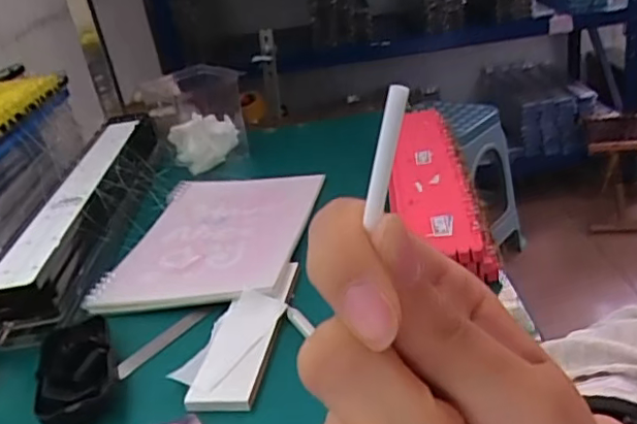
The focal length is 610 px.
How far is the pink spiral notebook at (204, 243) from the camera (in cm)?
65.6
